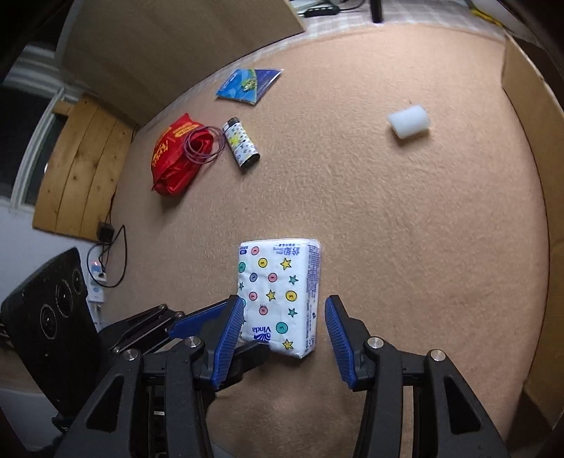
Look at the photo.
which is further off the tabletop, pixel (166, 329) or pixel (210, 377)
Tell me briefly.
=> It's pixel (210, 377).
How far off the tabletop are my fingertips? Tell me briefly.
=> I'd estimate 2.6 cm.
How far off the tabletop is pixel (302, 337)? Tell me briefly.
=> Its height is 2.4 cm.
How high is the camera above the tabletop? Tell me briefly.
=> The camera is at 14.1 cm.
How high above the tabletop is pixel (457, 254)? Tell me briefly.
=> Its height is 0.0 cm.
